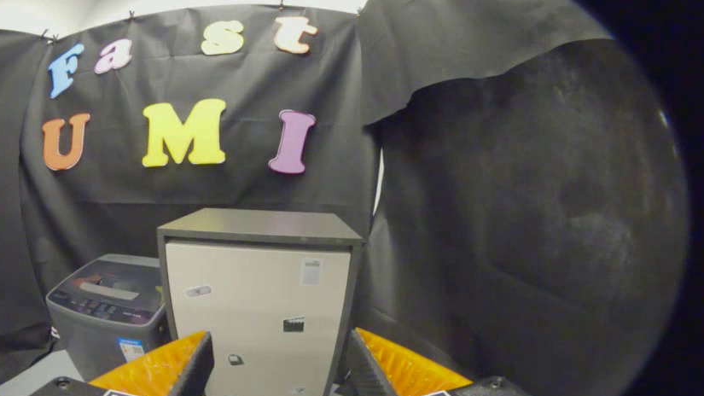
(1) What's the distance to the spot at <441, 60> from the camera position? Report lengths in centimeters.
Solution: 66.4 cm.
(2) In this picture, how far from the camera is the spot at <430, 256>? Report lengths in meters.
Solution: 0.736 m.
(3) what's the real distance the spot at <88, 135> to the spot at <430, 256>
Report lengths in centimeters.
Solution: 114.1 cm.
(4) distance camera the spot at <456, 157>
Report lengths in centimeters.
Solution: 68.6 cm.
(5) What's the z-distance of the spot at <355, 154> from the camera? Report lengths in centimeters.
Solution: 81.8 cm.
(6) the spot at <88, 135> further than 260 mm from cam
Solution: Yes.
